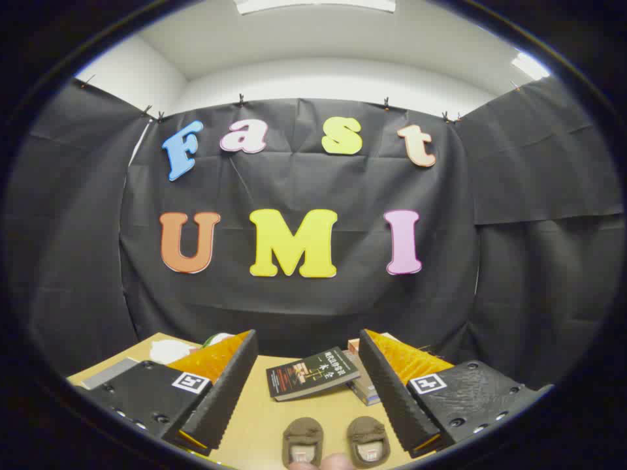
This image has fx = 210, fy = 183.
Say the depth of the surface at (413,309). 31.7 in
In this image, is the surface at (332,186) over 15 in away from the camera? yes
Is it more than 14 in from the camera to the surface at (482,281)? yes
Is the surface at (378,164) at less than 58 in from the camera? yes
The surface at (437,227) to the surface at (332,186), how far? 20.7 in
